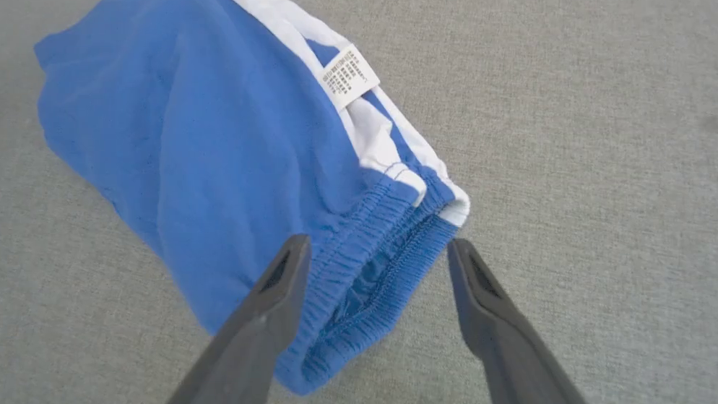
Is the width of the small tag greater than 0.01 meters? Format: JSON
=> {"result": true}
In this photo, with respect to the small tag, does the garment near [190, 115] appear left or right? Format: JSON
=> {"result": "left"}
